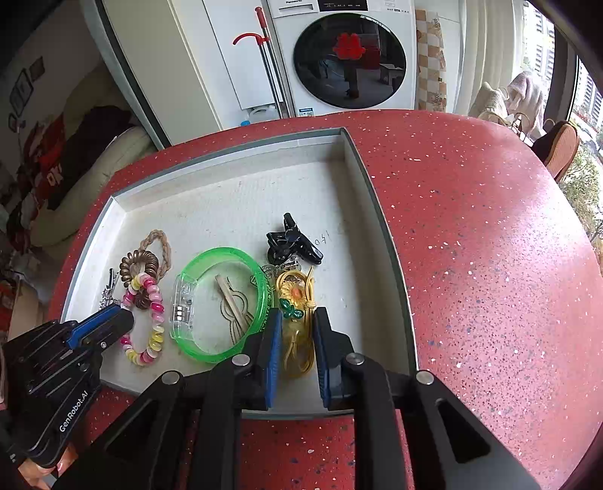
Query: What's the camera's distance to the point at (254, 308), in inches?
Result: Approx. 5.6 inches.
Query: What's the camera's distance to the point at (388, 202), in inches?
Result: Approx. 6.9 inches.
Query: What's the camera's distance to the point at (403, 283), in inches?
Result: Approx. 4.0 inches.
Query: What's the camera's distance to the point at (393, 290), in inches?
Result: Approx. 4.4 inches.
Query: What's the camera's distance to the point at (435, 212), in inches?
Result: Approx. 6.3 inches.
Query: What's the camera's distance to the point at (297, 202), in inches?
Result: Approx. 7.4 inches.
